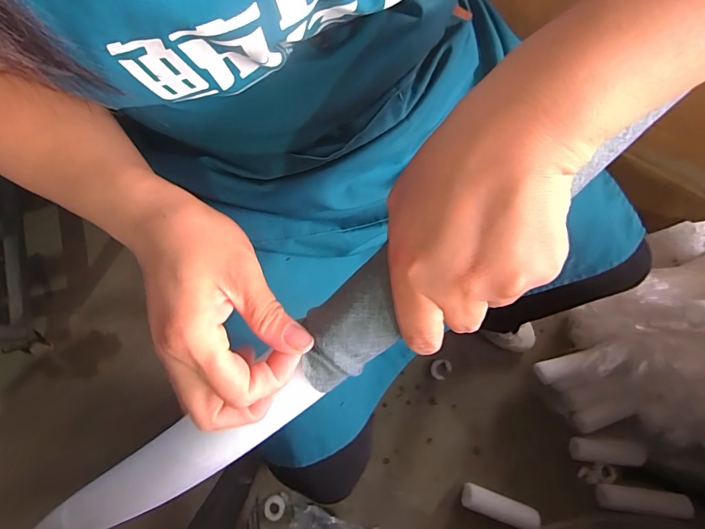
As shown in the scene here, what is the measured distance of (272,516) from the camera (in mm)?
843

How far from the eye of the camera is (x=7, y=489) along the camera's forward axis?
30.38 inches

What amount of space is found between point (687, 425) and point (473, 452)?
368mm

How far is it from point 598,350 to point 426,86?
72.4 centimetres

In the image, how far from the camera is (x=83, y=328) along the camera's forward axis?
0.883m

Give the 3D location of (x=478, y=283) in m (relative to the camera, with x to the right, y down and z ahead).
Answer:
(0.054, 0.007, 0.184)

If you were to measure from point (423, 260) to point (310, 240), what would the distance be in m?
0.178

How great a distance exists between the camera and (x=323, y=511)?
0.798 metres

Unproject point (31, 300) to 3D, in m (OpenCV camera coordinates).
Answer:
(-0.722, 0.080, 0.836)

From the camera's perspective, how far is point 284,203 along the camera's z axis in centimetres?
31.3

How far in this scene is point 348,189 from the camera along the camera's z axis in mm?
333

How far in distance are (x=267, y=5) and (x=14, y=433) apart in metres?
1.071

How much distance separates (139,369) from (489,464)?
2.536ft

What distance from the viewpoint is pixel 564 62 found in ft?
0.531

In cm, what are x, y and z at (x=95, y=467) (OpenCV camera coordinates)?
(-51.9, 40.6, 78.5)

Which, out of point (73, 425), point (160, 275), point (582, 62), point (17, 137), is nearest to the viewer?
point (582, 62)

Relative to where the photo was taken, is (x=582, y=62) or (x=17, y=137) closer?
(x=582, y=62)

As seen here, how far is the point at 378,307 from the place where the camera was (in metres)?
0.214

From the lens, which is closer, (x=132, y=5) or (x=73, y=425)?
(x=132, y=5)

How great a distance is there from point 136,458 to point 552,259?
34.2cm

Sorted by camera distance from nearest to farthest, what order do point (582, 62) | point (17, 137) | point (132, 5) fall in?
1. point (132, 5)
2. point (582, 62)
3. point (17, 137)

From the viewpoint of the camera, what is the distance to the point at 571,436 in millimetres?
927

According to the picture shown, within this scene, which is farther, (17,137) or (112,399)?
(112,399)
